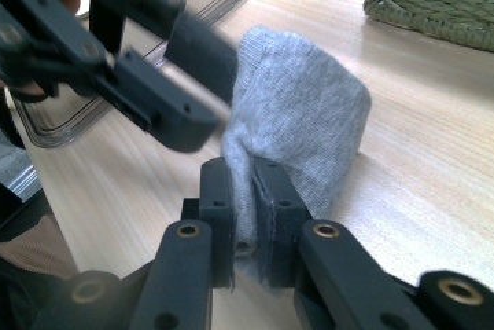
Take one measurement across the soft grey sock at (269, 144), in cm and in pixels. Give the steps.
True size ≈ 4.1 cm
Edge pixels: (224, 136), (351, 160)
Apparent size = √((351 - 224)² + (160 - 136)²) = 129 px
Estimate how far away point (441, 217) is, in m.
0.104
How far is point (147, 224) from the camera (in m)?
0.145
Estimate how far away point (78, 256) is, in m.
0.150
